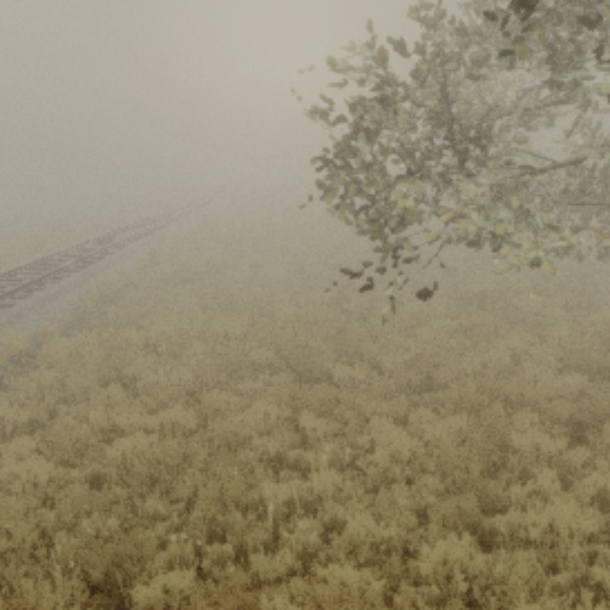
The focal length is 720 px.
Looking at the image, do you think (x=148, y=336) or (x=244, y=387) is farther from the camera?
(x=148, y=336)

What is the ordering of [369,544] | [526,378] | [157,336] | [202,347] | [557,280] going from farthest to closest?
[557,280]
[157,336]
[202,347]
[526,378]
[369,544]

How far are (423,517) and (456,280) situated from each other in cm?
1174

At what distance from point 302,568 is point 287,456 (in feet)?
7.16

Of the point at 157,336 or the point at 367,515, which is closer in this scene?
the point at 367,515

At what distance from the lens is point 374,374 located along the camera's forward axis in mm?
11257

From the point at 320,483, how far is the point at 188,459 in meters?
1.74

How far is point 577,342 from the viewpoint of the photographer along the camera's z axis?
11.9m

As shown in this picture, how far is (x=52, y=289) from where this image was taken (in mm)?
19651

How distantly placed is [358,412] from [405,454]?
1791 millimetres

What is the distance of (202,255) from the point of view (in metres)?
27.2

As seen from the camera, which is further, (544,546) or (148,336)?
(148,336)

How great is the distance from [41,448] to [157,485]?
2337mm

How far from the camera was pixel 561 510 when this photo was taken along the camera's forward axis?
6.66 m

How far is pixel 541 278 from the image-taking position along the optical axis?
17936mm

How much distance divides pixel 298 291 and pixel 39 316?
20.8 ft

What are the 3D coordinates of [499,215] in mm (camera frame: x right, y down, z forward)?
(2563, -1192, 9231)

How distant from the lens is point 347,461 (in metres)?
8.72

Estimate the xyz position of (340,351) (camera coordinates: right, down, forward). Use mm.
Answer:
(631, 763, 12241)

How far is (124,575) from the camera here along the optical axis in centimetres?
638

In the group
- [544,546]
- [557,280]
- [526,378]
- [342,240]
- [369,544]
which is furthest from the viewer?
[342,240]

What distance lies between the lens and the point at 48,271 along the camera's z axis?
70.2 feet
